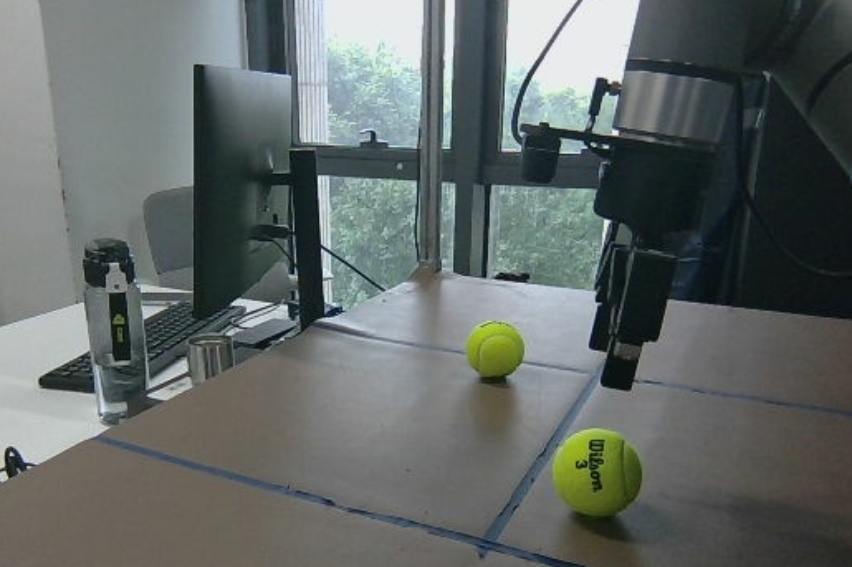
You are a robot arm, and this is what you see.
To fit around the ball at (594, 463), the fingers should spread 6.6 centimeters.
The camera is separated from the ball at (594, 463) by 58.4 centimeters.
